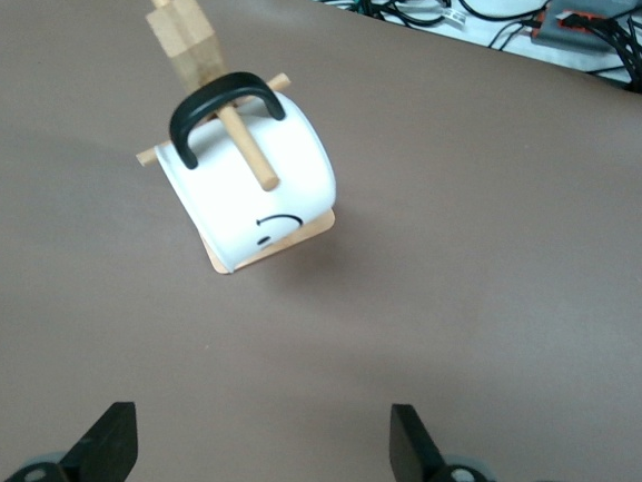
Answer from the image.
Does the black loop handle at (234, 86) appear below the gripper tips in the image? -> no
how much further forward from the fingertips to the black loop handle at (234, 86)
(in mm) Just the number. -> 67
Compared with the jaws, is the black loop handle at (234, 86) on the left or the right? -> left
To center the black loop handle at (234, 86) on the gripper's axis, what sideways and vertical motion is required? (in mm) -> left by 18, up by 147
